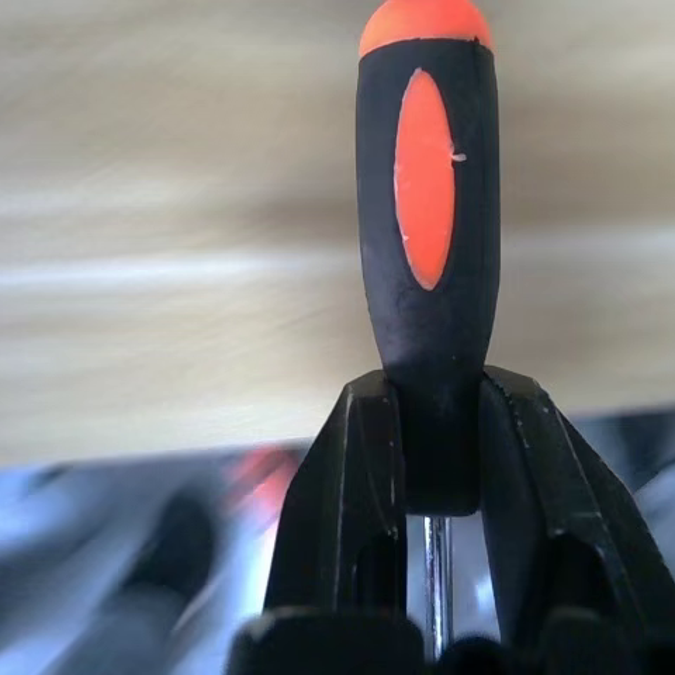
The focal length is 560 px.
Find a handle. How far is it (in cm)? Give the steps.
Pixel: (426, 87)
Opposite edges: (362, 257), (498, 257)
Size in pixels = 498 - 362 = 136 px
Real size ≈ 2.1 cm
Depth = focal length * real size / size in pixels = 560 * 2.1 / 136 = 8.6 cm
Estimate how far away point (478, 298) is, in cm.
8.6
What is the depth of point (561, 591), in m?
0.067
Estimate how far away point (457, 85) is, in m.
0.081
